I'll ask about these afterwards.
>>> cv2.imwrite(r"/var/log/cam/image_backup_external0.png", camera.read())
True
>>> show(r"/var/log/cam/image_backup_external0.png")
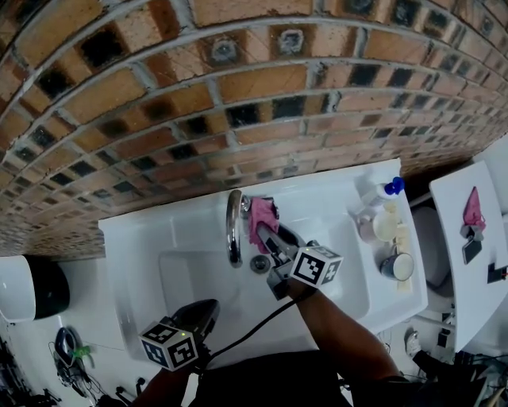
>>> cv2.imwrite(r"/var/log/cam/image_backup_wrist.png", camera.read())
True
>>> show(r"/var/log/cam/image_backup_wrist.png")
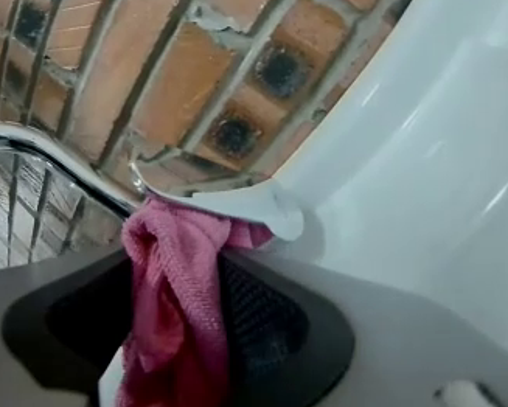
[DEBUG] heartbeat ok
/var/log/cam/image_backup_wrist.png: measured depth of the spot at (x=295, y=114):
17.9 centimetres.
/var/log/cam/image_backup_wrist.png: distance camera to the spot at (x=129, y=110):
17.7 centimetres.
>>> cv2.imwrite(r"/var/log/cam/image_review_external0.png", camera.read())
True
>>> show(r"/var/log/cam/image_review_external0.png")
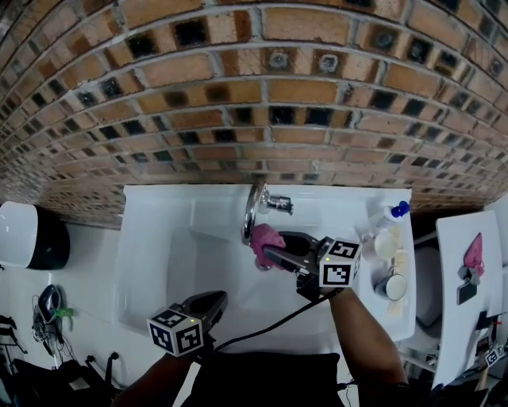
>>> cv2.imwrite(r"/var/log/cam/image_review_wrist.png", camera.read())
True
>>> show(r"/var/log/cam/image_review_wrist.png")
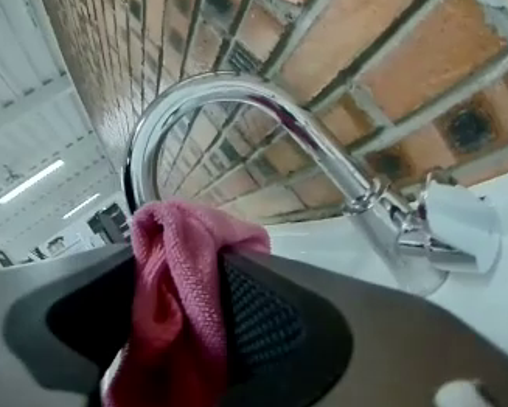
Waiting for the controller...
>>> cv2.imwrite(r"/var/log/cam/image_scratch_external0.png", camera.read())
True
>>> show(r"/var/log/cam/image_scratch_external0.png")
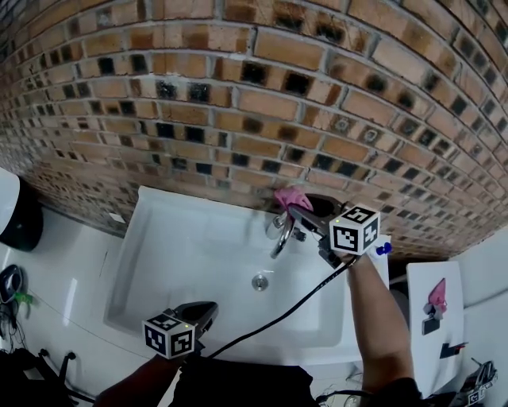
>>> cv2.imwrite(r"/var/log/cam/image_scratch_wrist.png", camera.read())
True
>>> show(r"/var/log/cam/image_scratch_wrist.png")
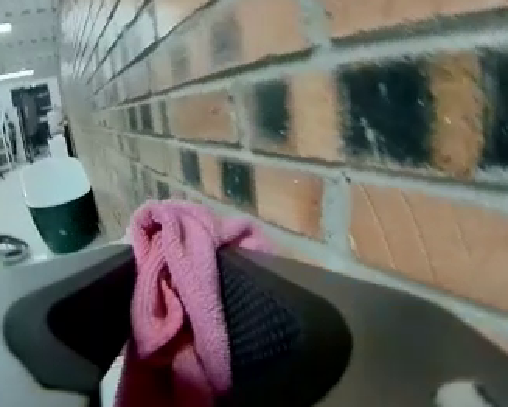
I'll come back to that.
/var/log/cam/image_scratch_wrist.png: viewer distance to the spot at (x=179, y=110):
23.6 centimetres.
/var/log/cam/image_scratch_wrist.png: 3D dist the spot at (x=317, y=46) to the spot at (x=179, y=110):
17.4 centimetres.
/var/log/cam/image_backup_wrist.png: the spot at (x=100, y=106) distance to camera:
17.4 centimetres.
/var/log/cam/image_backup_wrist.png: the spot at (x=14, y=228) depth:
30.4 centimetres.
